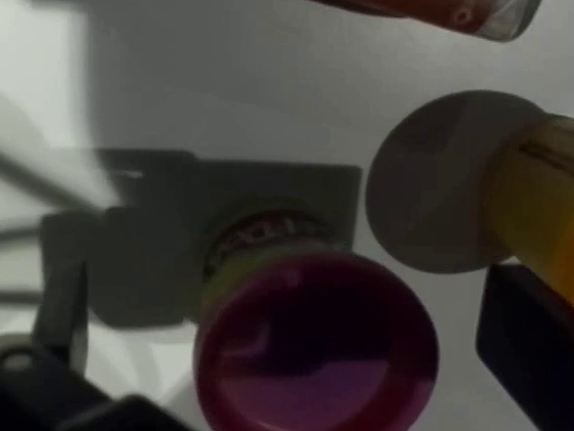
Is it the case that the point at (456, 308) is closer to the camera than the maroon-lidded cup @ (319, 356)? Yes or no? No
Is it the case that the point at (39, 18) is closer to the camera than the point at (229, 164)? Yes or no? Yes
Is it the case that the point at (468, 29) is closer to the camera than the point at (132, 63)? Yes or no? Yes
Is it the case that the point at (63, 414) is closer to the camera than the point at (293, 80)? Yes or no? Yes
